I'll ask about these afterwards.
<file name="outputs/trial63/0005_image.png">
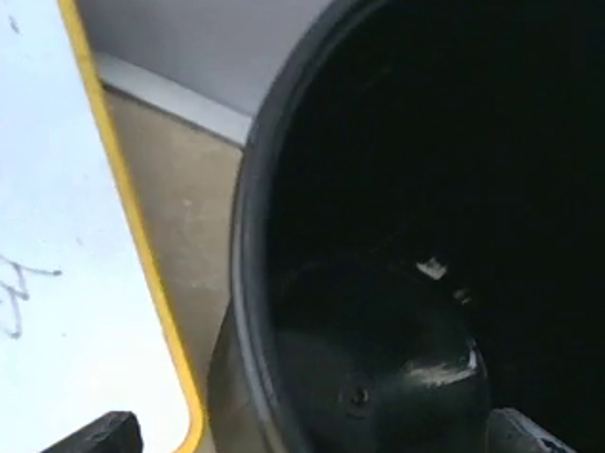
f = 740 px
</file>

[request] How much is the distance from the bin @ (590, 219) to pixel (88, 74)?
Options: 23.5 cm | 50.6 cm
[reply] 23.5 cm
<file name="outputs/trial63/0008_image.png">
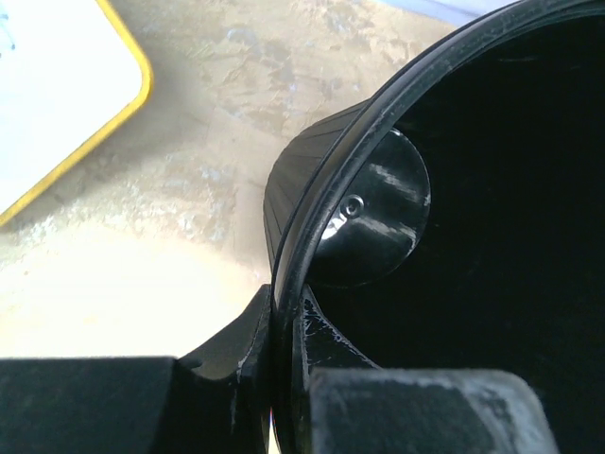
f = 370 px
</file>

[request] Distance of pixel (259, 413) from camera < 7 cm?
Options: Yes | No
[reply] No
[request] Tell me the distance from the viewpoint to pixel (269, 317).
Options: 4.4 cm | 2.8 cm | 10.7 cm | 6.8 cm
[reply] 10.7 cm
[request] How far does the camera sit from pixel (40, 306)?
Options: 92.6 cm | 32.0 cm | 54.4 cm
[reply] 32.0 cm
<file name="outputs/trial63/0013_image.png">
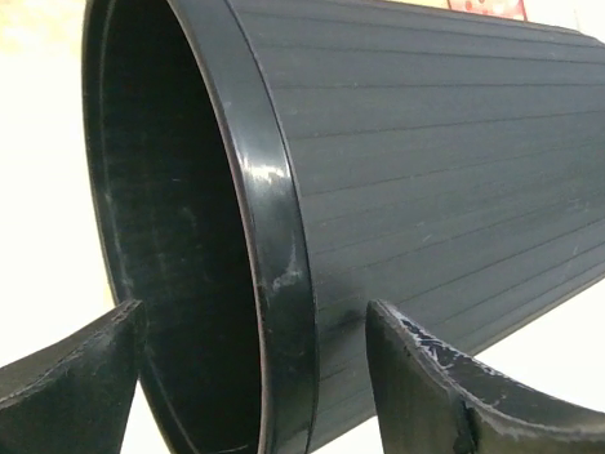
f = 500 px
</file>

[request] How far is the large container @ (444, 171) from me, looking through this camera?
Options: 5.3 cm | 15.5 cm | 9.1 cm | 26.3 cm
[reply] 15.5 cm
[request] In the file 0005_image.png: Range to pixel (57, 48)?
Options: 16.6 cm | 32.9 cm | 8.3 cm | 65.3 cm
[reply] 32.9 cm
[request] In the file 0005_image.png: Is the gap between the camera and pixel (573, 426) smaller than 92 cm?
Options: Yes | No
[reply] Yes
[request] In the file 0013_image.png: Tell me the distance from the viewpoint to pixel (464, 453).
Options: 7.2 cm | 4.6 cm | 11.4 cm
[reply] 7.2 cm
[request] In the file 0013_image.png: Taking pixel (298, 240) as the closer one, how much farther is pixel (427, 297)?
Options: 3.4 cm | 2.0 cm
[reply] 3.4 cm
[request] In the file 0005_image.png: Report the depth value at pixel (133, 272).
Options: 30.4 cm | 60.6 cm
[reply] 30.4 cm
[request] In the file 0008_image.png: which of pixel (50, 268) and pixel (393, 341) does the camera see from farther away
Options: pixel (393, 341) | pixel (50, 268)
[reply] pixel (50, 268)
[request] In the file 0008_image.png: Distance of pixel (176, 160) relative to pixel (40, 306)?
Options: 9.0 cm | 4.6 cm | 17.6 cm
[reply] 17.6 cm
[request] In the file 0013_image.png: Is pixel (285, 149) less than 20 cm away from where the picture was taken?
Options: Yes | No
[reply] Yes
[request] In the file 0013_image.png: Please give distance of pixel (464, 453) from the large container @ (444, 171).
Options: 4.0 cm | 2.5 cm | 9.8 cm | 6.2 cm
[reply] 9.8 cm
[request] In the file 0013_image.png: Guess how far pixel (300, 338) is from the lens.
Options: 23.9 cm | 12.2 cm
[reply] 12.2 cm
